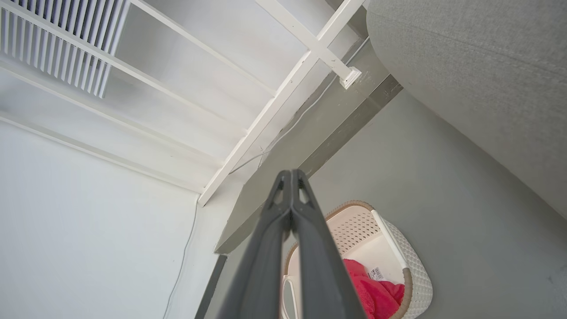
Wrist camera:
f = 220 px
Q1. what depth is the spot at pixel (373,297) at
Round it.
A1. about 40 cm

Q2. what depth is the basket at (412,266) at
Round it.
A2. about 34 cm

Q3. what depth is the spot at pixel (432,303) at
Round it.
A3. about 38 cm

